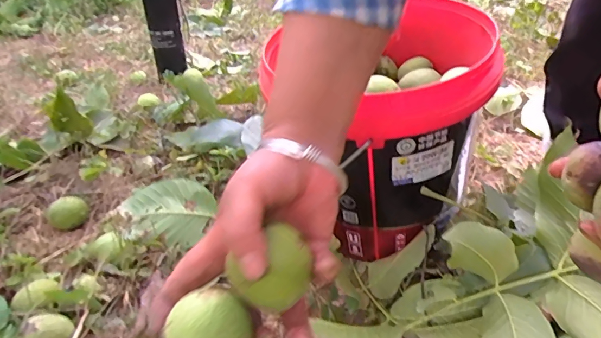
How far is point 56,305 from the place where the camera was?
0.482m

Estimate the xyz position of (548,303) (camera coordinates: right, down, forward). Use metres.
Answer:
(0.238, 0.128, 0.392)

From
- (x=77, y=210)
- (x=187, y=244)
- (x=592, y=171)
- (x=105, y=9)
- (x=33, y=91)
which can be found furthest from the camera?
(x=105, y=9)

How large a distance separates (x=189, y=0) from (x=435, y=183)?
7.800 feet

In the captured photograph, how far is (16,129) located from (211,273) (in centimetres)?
88.5

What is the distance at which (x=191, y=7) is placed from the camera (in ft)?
7.801

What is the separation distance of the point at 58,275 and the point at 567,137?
2.043 feet

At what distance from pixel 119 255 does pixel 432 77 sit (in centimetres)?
45.5

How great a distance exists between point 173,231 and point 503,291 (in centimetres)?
40.7

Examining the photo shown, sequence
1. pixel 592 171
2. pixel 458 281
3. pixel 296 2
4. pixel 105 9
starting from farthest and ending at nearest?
pixel 105 9 → pixel 458 281 → pixel 296 2 → pixel 592 171

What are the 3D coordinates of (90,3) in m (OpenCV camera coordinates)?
(-1.153, -0.909, 2.297)

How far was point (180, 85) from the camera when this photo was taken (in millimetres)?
770

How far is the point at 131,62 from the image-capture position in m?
1.407

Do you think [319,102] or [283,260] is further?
[319,102]

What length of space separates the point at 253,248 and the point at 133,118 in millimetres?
719

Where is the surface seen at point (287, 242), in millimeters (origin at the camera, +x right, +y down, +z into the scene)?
(-8, 43, 242)

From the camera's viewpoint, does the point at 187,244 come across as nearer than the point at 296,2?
No

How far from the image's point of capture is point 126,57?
1.470 m

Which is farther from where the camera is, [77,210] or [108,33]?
[108,33]

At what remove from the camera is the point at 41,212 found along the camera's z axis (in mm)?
644

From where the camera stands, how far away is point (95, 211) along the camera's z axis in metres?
0.655

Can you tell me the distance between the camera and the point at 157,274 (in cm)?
52.5

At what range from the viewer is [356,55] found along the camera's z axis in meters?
0.279
